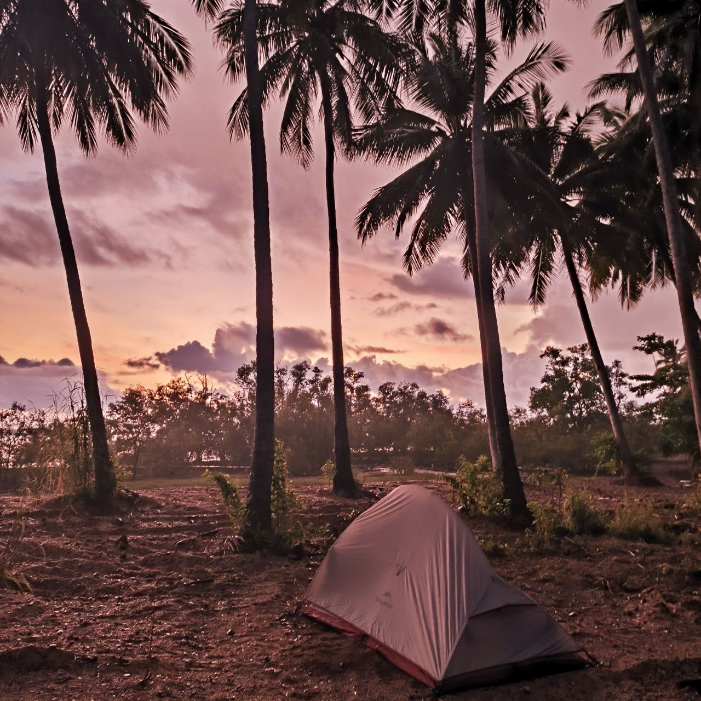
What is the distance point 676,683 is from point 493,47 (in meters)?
15.2

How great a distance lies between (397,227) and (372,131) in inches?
115

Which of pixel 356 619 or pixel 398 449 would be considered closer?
pixel 356 619

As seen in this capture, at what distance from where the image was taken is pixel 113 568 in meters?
8.25

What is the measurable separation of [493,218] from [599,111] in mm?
7916

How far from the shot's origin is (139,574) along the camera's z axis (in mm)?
8062

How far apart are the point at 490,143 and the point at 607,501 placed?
9.46 m

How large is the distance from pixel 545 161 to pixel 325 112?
24.6ft

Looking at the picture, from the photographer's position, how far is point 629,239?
744 inches

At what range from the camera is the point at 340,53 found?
50.1 feet

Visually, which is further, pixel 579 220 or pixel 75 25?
pixel 579 220

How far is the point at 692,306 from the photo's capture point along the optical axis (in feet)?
35.5

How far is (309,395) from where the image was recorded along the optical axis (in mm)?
30453

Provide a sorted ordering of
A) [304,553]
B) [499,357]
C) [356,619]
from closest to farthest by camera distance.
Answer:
1. [356,619]
2. [304,553]
3. [499,357]

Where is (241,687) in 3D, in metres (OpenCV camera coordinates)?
(-0.93, 2.85, 5.16)

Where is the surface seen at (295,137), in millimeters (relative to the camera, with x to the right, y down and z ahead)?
(-1462, -5667, 16156)

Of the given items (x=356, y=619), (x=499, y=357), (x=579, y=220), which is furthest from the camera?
(x=579, y=220)

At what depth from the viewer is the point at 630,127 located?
62.7 ft

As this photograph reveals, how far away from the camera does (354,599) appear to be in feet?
20.9

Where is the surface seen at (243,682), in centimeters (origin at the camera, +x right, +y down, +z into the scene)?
(-92, 285, 522)

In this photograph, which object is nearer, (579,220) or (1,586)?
(1,586)

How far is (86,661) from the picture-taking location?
17.8ft

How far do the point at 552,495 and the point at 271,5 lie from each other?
1359cm
